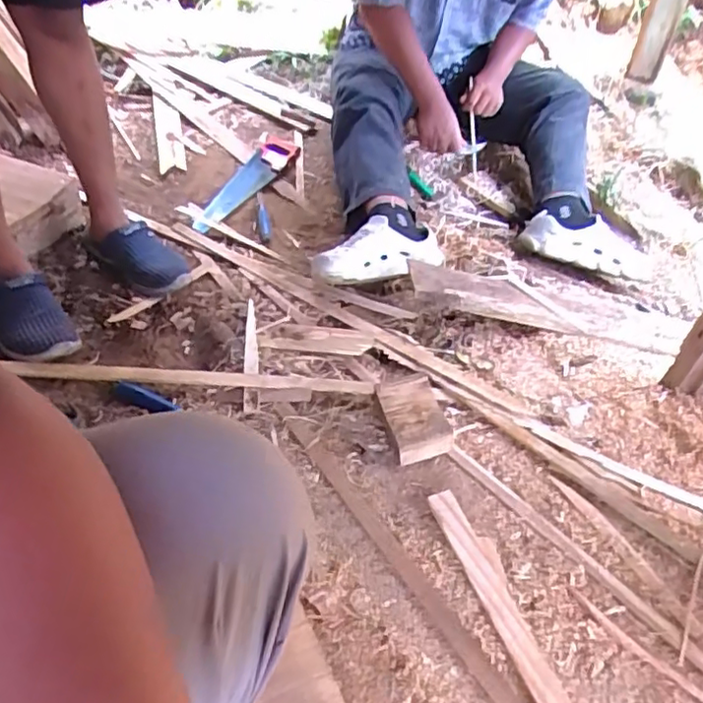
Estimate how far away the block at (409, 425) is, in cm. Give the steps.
Endpoints: (401, 378), (431, 459)
True size ≈ 12.9 cm
Apparent size = √((431 − 401)² + (459 − 378)²) = 86 px
Focal length ≈ 640 px
Depth = focal length × true size / apparent size = 640 × 12.9 / 86 = 96.0 cm
